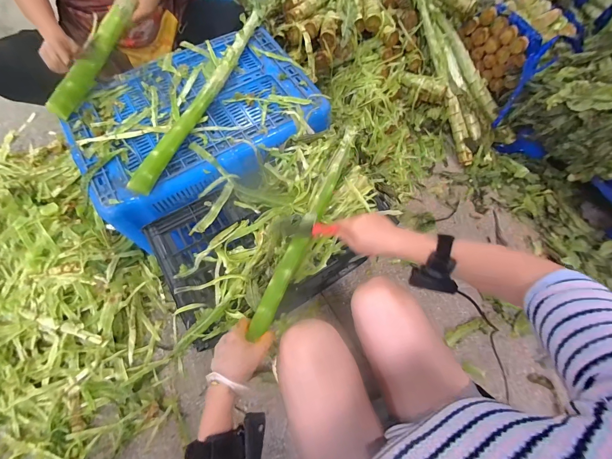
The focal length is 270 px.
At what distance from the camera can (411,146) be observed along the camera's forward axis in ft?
3.432

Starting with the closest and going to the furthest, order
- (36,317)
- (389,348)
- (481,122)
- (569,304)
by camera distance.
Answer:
(569,304)
(389,348)
(36,317)
(481,122)

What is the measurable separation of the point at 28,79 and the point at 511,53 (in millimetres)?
1479

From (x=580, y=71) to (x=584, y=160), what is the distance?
0.293m

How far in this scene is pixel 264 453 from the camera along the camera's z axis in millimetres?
685

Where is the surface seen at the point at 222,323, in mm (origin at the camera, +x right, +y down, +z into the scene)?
(-155, 175, 494)

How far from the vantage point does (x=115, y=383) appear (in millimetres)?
714

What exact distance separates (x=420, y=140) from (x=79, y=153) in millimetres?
1073

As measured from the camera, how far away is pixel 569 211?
37.17 inches

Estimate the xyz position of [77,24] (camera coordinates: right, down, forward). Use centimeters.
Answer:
(-66.6, -59.6, 77.3)

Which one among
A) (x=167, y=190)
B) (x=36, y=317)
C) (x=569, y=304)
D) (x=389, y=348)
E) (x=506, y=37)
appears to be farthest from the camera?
(x=506, y=37)

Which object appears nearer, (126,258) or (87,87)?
(87,87)

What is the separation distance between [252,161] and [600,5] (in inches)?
52.10

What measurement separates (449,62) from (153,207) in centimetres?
111.2

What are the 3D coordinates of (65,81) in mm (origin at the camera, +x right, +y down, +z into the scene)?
(-532, -327, 589)

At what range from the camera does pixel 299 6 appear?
953 mm

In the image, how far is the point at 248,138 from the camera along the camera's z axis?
2.028 feet

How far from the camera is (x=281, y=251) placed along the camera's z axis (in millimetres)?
549

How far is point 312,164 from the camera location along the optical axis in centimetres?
62.7

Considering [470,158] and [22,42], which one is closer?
[22,42]

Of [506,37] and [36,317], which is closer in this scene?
[36,317]

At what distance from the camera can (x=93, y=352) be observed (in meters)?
0.704

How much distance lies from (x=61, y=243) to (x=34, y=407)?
0.412 metres
